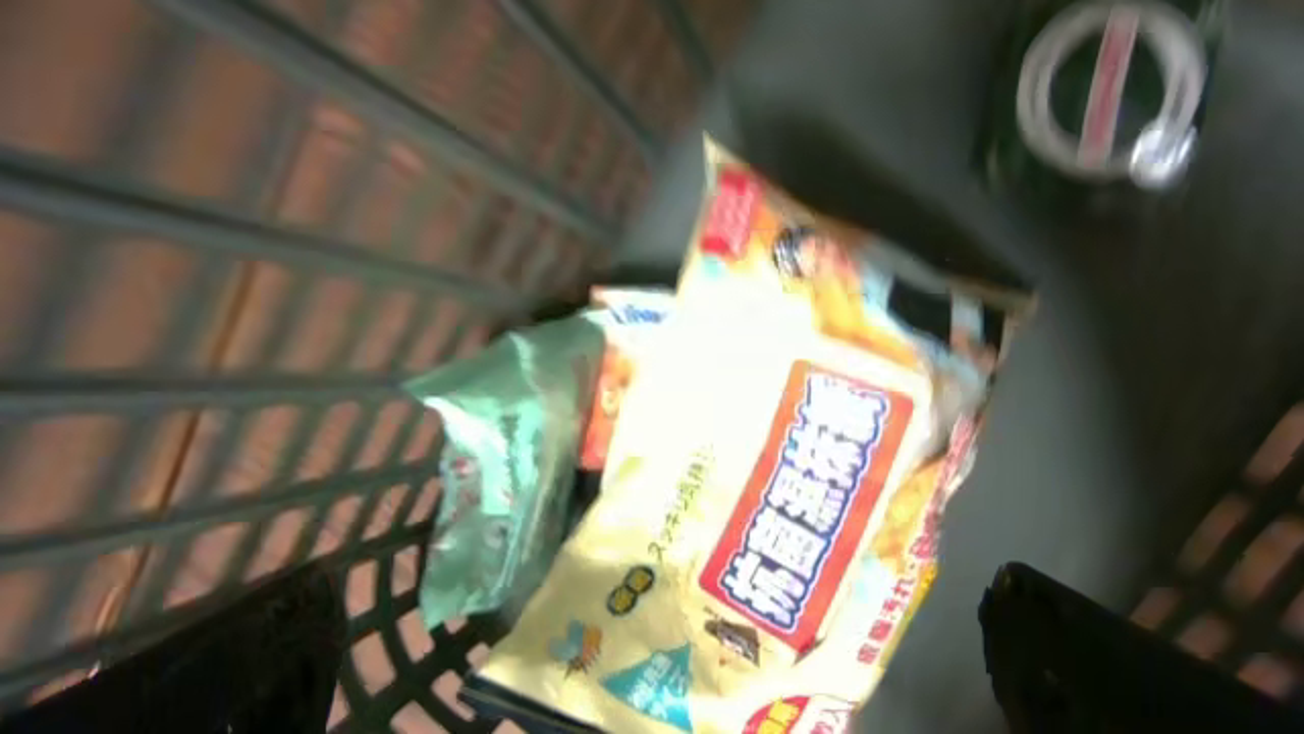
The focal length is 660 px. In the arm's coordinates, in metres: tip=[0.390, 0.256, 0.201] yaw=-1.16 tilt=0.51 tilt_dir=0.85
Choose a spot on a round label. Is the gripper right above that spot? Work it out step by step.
Round label: at (1137, 151)
Going straight down, the gripper lands at: (743, 472)
Error right in the image ≈ 0.124 m
Error up in the image ≈ 0.107 m
Image right, in the arm's axes = (cos(yaw), sin(yaw)) = (cos(-1.16), sin(-1.16)) = (0.399, -0.917)
Image up, in the arm's axes = (-sin(yaw), cos(yaw)) = (0.917, 0.399)
Move = error right × image right + error up × image up = 0.124 × (0.399, -0.917) + 0.107 × (0.917, 0.399) = (0.148, -0.071) m
Target = tip + move = (0.390, 0.256) + (0.148, -0.071) = (0.538, 0.185) m
Distance to move = √(0.148² + (-0.071)²) = 0.164 m
Lined up (within 0.02 m)? 0.164 ≥ 0.02, so no
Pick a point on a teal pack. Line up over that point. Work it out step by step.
Teal pack: at (510, 396)
Going straight down, the gripper lands at: (743, 472)
Error right in the image ≈ -0.073 m
Error up in the image ≈ 0.025 m
Image right, in the arm's axes = (cos(yaw), sin(yaw)) = (cos(-1.16), sin(-1.16)) = (0.399, -0.917)
Image up, in the arm's axes = (-sin(yaw), cos(yaw)) = (0.917, 0.399)
Move = error right × image right + error up × image up = -0.073 × (0.399, -0.917) + 0.025 × (0.917, 0.399) = (-0.006, 0.077) m
Target = tip + move = (0.390, 0.256) + (-0.006, 0.077) = (0.384, 0.333) m
Distance to move = √((-0.006)² + 0.077²) = 0.077 m
Lined up to begin with (within 0.02 m)? 0.077 ≥ 0.02, so no
